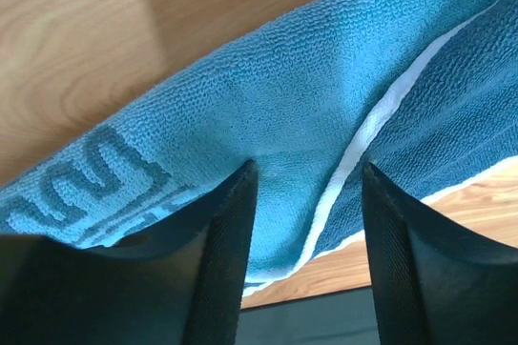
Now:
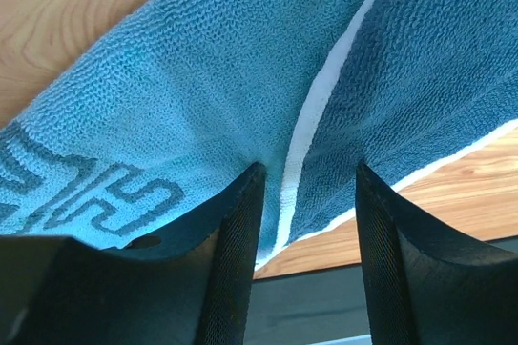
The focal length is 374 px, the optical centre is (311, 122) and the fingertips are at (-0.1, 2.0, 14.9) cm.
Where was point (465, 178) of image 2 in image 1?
[483, 204]
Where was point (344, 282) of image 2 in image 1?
[364, 302]
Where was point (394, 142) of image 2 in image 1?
[426, 170]
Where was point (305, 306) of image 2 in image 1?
[322, 328]
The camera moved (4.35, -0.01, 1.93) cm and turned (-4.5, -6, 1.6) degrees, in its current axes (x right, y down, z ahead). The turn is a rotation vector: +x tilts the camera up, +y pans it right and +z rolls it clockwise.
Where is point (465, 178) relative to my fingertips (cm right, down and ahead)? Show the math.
In image 1: (483, 204)
Lens distortion: small
Without the rotation = (483, 204) rotated by (4.5, 6, -1.6) degrees = (532, 172)
Shift in x = 532 - 465 = 67 px
Pixels from centre = 532 - 311 = 221 px
Depth = (focal length * move right - pixels from centre * move ahead) / shift = (374 * 4.35 - 221 * 1.93) / 67 = (1626.9 - 426.53) / 67 = 1200.37 / 67 = 17.9 cm
Right of the camera = (x - centre x) * depth / focal length = (465 - 311) * 17.9 / 374 = 7.4 cm
Down from the camera = (y - centre y) * depth / focal length = (178 - 122) * 17.9 / 374 = 2.7 cm
Offset = (right, down, depth) - fingertips = (7.4, 2.7, 17.9) - (-0.1, 2.0, 14.9) = (7.5, 0.7, 3.0) cm
Between the fingers? no
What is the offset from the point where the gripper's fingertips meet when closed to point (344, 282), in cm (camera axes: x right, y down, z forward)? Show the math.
In image 1: (364, 302)
Lens distortion: small
Without the rotation = (364, 302) rotated by (4.5, 6, -1.6) degrees = (407, 268)
Shift in x = 407 - 344 = 63 px
Pixels from centre = 407 - 311 = 96 px
Depth = (focal length * move right - pixels from centre * move ahead) / shift = (374 * 4.35 - 96 * 1.93) / 63 = (1626.9 - 185.28) / 63 = 1441.62 / 63 = 22.9 cm
Right of the camera = (x - centre x) * depth / focal length = (344 - 311) * 22.9 / 374 = 2.0 cm
Down from the camera = (y - centre y) * depth / focal length = (282 - 122) * 22.9 / 374 = 9.8 cm
Offset = (right, down, depth) - fingertips = (2.0, 9.8, 22.9) - (-0.1, 2.0, 14.9) = (2.1, 7.8, 8.0) cm
Between the fingers? no
